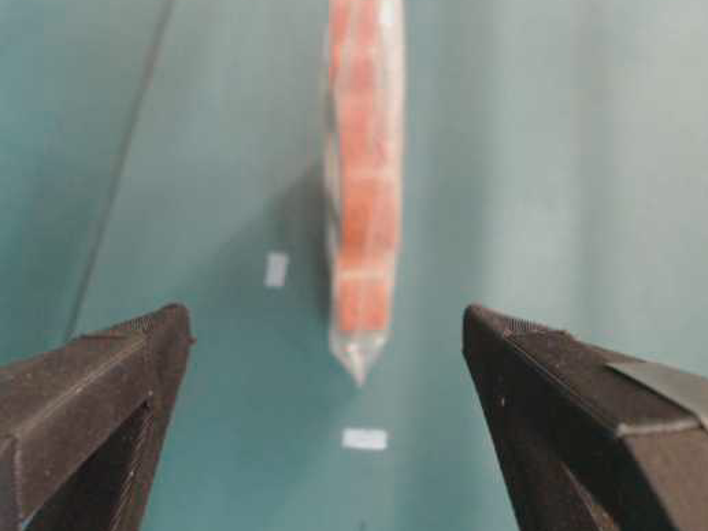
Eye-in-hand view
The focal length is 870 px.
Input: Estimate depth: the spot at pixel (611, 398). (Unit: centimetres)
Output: The spot at pixel (611, 398) sits about 9.4 cm away.
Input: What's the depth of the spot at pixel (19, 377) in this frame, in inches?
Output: Maybe 4.0 in.
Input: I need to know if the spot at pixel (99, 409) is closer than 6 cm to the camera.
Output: no
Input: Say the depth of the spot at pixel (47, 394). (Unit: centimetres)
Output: Around 9.6 cm.
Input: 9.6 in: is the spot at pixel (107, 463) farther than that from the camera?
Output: no
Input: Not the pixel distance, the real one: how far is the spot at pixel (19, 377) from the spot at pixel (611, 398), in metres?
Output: It's about 0.068 m.
